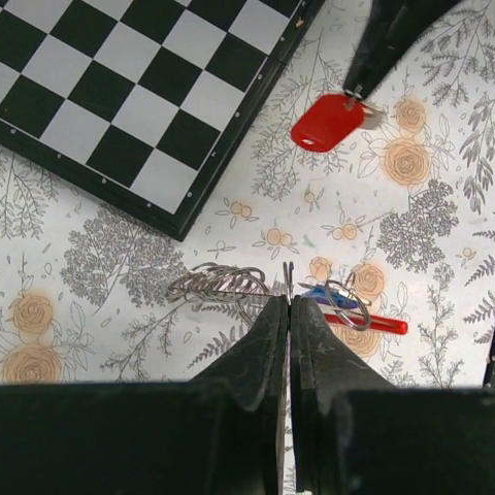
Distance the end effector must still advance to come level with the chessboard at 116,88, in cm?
21.5

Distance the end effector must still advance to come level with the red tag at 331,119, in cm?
8.5

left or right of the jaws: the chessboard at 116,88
left

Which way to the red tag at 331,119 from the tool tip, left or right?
right

